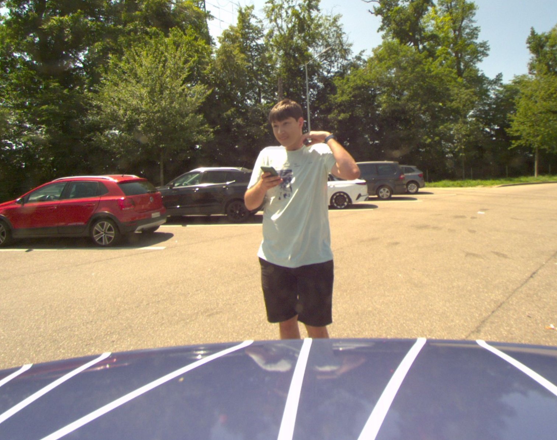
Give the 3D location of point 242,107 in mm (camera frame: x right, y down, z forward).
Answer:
(-2510, -8266, 24135)

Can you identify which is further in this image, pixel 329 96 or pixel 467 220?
pixel 329 96

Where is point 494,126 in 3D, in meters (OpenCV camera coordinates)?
(24.95, -10.56, 35.28)

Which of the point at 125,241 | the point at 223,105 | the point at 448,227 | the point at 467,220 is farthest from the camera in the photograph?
the point at 223,105

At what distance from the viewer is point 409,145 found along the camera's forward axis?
29843mm

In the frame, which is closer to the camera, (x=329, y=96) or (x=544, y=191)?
(x=544, y=191)

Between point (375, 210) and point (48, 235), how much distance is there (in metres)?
9.21

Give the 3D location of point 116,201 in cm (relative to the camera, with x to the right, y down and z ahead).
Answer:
(-327, -43, 729)

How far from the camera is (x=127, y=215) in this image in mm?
7425

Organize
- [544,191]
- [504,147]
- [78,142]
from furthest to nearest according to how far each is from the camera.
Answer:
[504,147] → [78,142] → [544,191]

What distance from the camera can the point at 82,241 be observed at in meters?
7.38

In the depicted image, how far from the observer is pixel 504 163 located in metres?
34.1

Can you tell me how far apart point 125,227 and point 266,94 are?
2313 centimetres

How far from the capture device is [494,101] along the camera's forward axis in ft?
107

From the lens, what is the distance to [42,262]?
7.04 metres

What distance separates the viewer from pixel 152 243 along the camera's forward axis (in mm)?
8220

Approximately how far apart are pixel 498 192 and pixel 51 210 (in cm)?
1887

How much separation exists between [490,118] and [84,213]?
36.5 meters

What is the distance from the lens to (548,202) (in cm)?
1229

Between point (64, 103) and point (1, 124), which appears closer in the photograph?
point (1, 124)

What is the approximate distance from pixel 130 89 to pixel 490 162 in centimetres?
3338

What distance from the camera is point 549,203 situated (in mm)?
11913

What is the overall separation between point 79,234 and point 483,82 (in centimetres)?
3725
